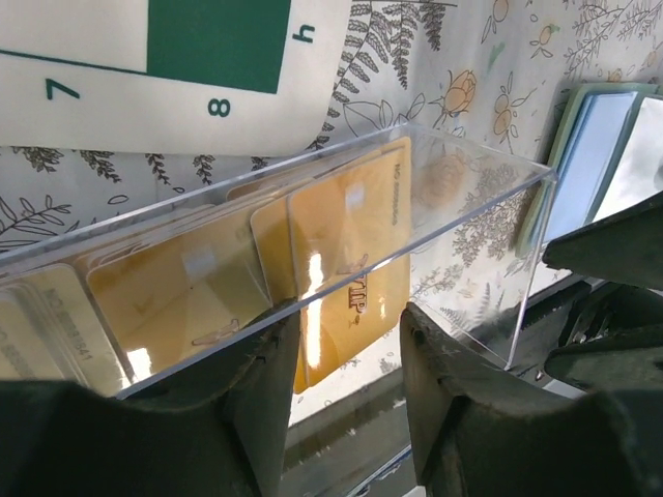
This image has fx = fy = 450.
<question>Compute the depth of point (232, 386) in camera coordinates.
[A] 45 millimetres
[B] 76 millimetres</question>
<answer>B</answer>
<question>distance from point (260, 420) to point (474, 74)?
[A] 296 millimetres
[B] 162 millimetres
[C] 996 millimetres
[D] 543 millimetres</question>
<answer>B</answer>
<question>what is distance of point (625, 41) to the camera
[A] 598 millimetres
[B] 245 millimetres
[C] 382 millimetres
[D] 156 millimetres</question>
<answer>B</answer>
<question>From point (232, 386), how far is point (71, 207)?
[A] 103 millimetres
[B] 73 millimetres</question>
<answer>B</answer>
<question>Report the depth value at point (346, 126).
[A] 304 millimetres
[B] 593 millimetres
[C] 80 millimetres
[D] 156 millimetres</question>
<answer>D</answer>
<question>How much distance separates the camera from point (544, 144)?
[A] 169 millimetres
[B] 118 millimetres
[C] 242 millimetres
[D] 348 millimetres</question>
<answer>C</answer>
